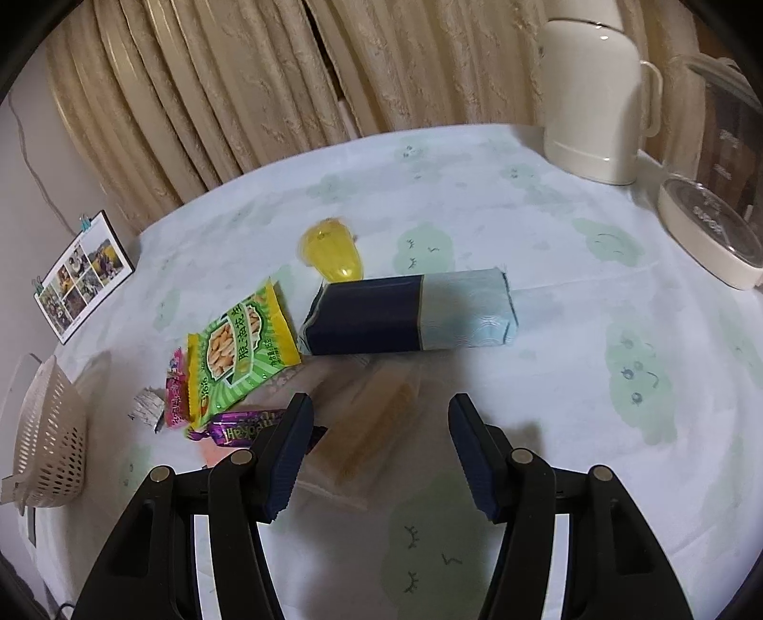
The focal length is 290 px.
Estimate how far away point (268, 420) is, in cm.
12.7
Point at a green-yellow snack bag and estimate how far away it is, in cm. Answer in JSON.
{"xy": [239, 348], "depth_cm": 17.2}
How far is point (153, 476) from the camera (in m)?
0.057
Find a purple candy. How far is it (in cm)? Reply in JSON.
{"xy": [243, 427], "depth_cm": 12.7}
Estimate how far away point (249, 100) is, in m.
0.622
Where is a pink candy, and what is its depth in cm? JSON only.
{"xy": [175, 391], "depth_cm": 16.3}
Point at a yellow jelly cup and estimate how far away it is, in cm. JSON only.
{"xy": [334, 253], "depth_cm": 19.7}
